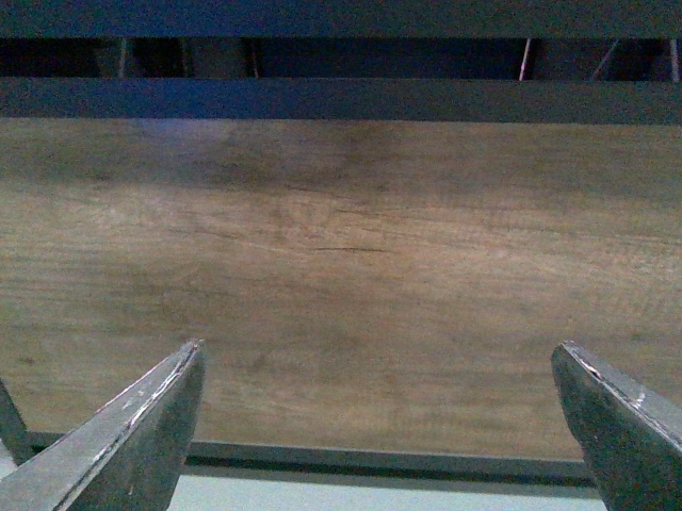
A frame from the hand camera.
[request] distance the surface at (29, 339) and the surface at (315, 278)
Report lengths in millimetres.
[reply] It's about 329 mm.
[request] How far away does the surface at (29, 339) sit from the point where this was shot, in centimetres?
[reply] The depth is 45.9 cm.
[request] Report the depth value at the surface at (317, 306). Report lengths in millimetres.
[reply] Close to 420 mm.
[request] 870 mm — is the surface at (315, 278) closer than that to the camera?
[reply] Yes.
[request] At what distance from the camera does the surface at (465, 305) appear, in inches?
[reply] I'd estimate 16.1 in.
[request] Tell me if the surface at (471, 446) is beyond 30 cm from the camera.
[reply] Yes.
